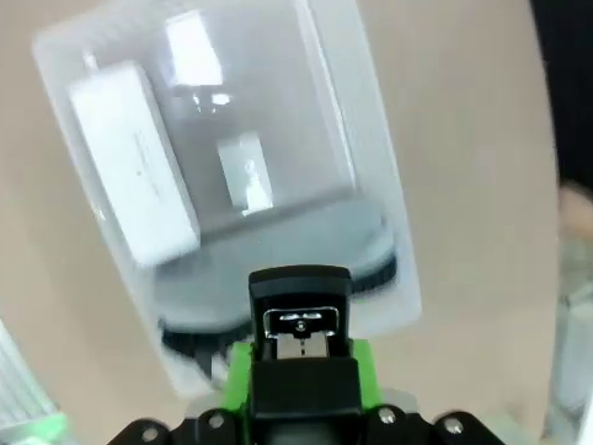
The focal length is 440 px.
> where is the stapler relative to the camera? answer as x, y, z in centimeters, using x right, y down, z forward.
(0.7, 2.1, 14.0)
